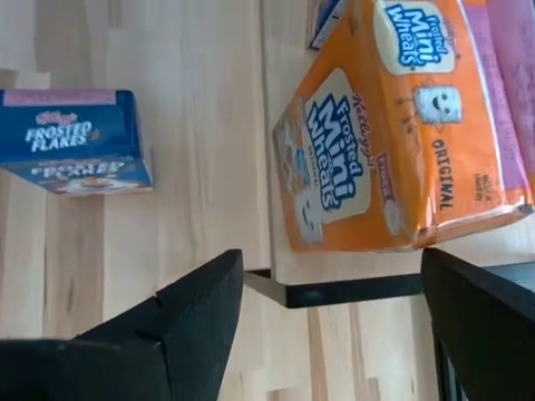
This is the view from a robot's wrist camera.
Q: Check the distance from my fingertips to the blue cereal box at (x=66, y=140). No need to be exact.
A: About 17 cm
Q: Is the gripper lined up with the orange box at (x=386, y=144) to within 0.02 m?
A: No
